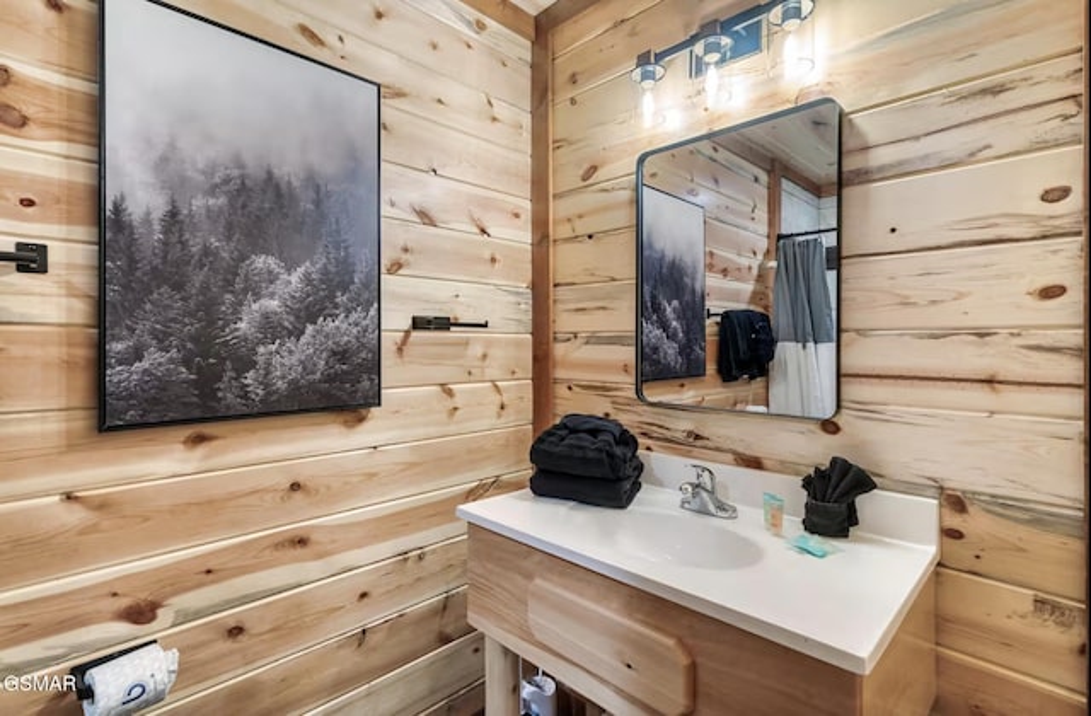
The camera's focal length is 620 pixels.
Q: depth of the black folded towel near column 587, row 449
Report lengths in centimeters.
A: 141 cm
Q: How long would a straight line from the toilet paper holder near column 98, row 662 to the black folded towel near column 587, row 449 be in centimeters?
A: 100 cm
Q: Now determine: the point at column 234, row 161 or the point at column 33, row 261, which is farther from the camera?
A: the point at column 234, row 161
